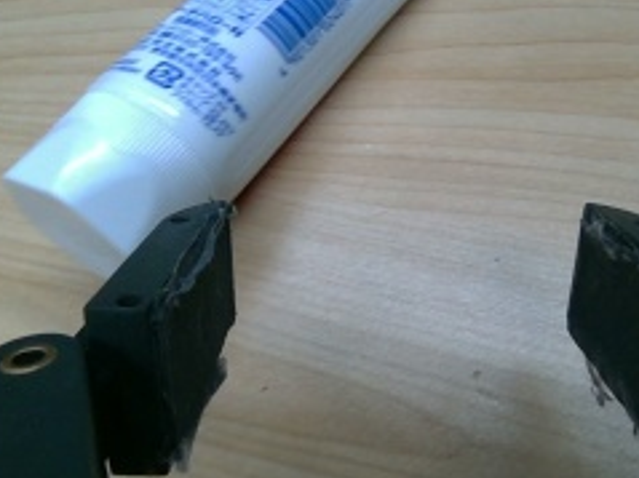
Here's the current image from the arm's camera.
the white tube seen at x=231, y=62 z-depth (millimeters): 127
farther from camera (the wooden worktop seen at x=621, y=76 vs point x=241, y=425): wooden worktop seen at x=621, y=76
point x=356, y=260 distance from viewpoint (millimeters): 138
